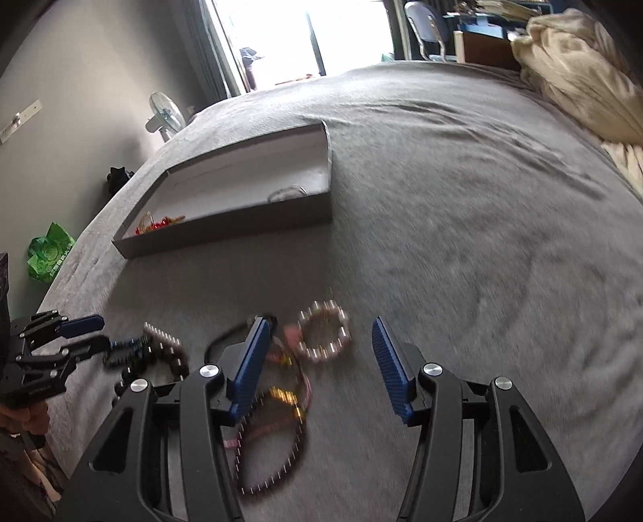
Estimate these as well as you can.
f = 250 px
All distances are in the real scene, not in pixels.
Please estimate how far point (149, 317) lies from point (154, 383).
7.3 cm
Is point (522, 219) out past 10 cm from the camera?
yep
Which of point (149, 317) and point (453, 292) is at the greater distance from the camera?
point (149, 317)
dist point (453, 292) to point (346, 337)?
8.1 cm
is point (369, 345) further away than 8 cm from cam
yep
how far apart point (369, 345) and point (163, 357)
15.8 cm
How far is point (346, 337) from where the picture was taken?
14.5 cm
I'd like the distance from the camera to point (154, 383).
14.8 cm
